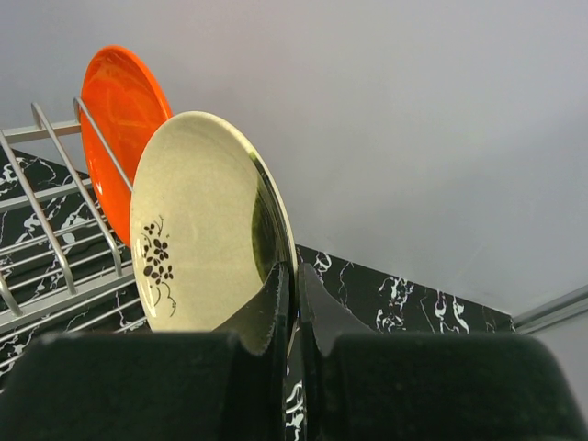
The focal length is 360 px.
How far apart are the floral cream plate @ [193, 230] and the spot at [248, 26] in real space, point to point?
Best guess: 22.1 centimeters.
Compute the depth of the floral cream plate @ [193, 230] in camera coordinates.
Close to 20.4 centimeters.
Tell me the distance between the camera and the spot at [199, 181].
It's roughly 18.6 centimeters from the lens.
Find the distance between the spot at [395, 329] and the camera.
54.8 centimeters or so.
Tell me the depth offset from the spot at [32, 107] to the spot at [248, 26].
It's 5.8 centimeters farther away.
